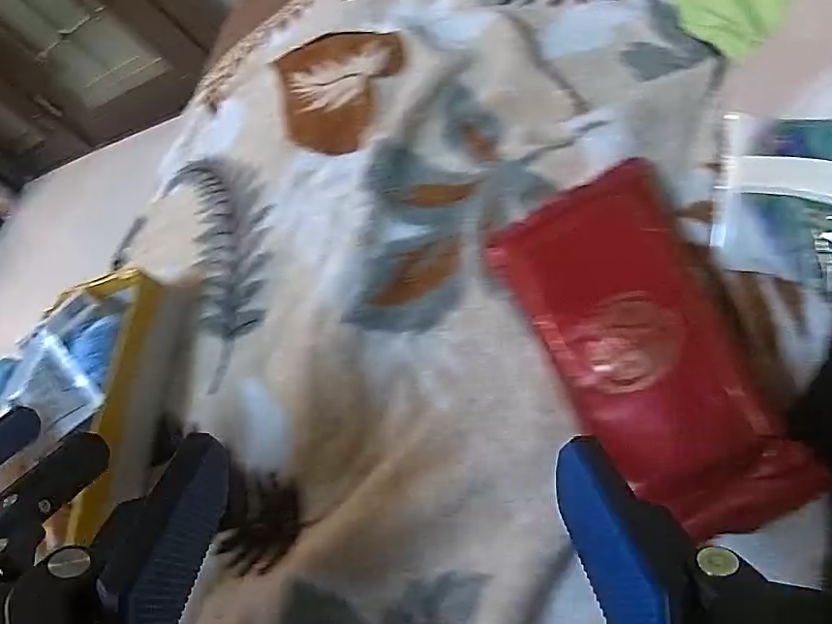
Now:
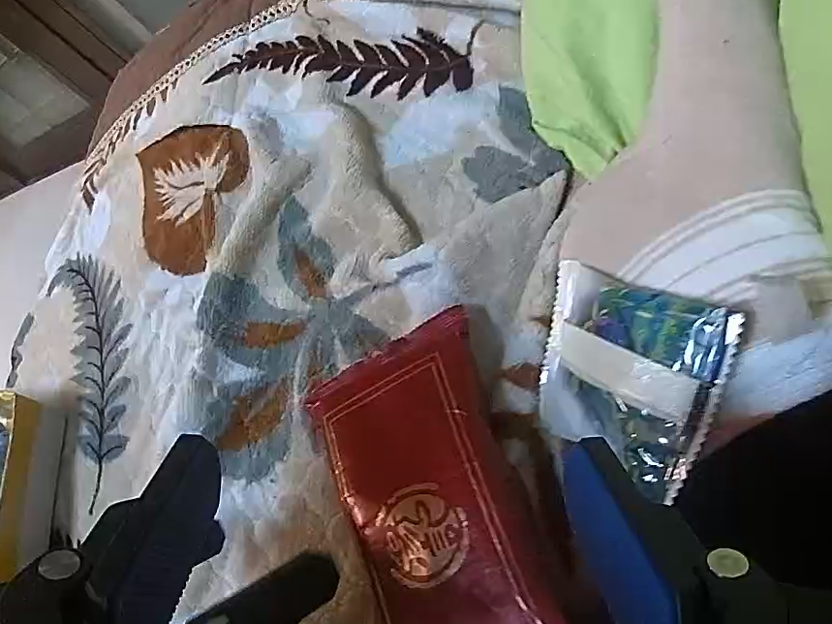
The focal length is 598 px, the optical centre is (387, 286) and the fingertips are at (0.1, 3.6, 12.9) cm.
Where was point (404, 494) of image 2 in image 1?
[612, 302]
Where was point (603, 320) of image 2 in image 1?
[781, 142]
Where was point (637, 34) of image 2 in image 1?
out of view
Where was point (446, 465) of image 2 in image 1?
[652, 274]
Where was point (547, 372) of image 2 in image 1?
[720, 207]
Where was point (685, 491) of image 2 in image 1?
out of view
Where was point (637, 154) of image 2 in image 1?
[791, 22]
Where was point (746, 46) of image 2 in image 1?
out of view
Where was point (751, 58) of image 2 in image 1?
out of view
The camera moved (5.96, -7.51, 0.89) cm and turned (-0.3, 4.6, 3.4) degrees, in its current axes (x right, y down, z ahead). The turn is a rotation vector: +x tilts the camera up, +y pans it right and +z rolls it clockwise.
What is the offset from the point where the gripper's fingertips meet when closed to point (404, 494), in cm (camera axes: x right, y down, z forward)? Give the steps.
Same point in image 1: (612, 302)
Lens distortion: small
With the camera's turn undone = (612, 302) rotated by (0.3, -4.6, -3.4) degrees = (559, 287)
Parallax in y = 287 - 494 = -207 px
Pixels from centre = 287 - 286 = 1 px
Depth = (focal length × move down - pixels from centre × move ahead) / parallax = (598 × (-7.51) - 1 × 0.89) / (-207) = (-4490.98 - 0.89) / (-207) = -4491.87 / (-207) = 21.7 cm
Right of the camera ≈ 0.6 cm
Down from the camera ≈ 7.9 cm
Offset = (right, down, depth) - fingertips = (0.6, 7.9, 21.7) - (0.1, 3.6, 12.9) = (0.5, 4.3, 8.8) cm
Between the fingers? no
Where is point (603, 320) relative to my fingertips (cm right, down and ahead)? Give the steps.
Same point in image 1: (781, 142)
Lens distortion: too large to triangulate
Depth ≈ 18.9 cm
Right of the camera ≈ 7.2 cm
Down from the camera ≈ 1.1 cm
Offset = (right, down, depth) - fingertips = (7.2, 1.1, 18.9) - (0.1, 3.6, 12.9) = (7.1, -2.5, 6.0) cm
Between the fingers? no
